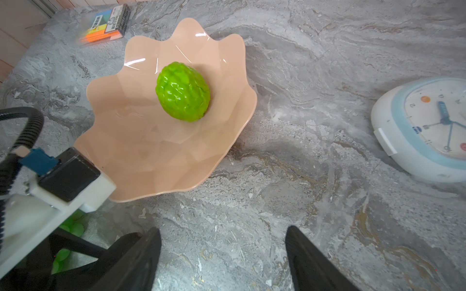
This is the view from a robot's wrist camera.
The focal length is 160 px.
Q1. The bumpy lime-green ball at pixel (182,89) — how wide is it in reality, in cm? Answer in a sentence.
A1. To fit around the bumpy lime-green ball at pixel (182,89), the fingers should spread 7 cm.

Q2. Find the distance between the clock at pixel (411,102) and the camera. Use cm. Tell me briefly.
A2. The depth of the clock at pixel (411,102) is 17 cm.

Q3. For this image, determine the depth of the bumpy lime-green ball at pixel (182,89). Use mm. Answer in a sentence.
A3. The bumpy lime-green ball at pixel (182,89) lies at roughly 206 mm from the camera.

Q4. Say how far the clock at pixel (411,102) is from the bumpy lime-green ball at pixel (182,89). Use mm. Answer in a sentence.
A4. The 3D distance between the clock at pixel (411,102) and the bumpy lime-green ball at pixel (182,89) comes to 256 mm.

